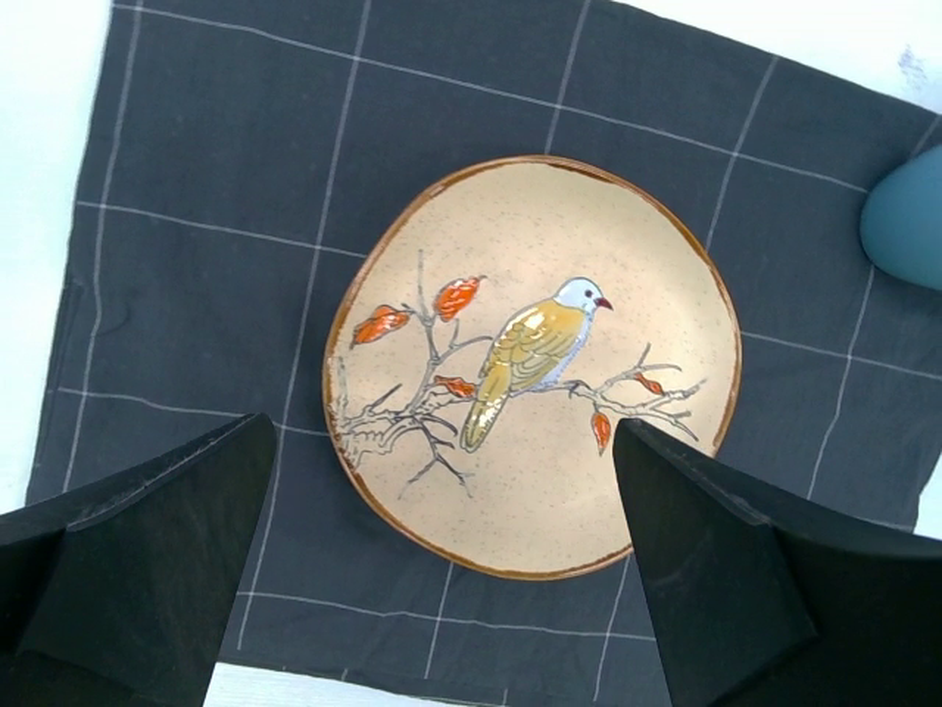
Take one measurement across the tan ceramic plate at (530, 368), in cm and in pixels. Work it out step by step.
Physical size ≈ 19.4 cm
Opposite edges: (391, 523), (666, 210)
Apparent size = √((666 − 391)² + (523 − 210)²) = 417 px
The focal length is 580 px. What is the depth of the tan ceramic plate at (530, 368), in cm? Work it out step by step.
Depth = focal length × physical size ÷ apparent size = 580 × 19.4 ÷ 417 = 27.0 cm
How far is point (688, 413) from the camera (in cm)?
29.2
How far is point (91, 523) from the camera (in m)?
0.08
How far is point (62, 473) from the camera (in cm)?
27.1
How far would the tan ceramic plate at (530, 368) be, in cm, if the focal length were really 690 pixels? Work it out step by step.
Depth = focal length × physical size ÷ apparent size = 690 × 19.4 ÷ 417 = 32.1 cm
